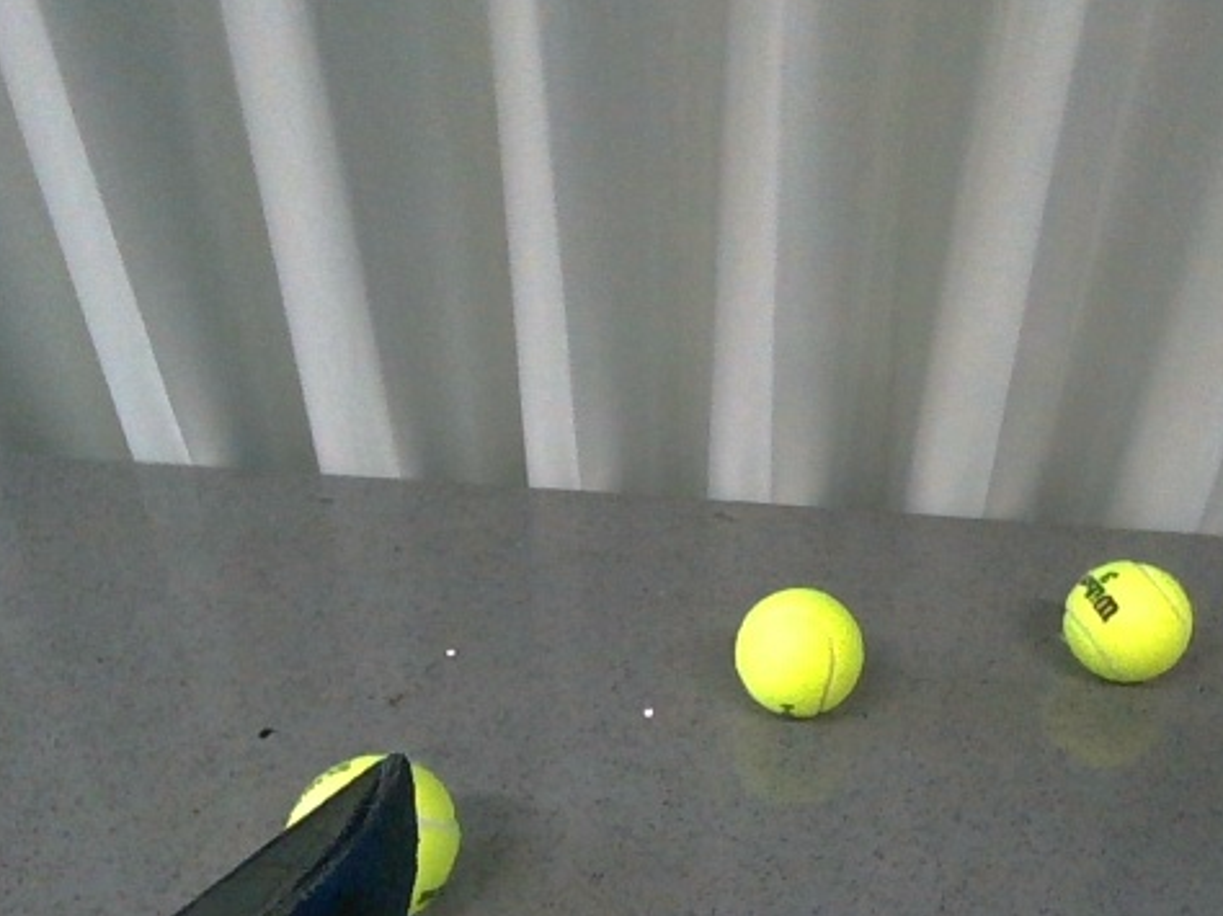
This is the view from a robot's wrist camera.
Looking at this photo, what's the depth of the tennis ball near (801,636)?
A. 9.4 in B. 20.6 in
B
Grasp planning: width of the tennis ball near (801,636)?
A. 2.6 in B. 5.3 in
A
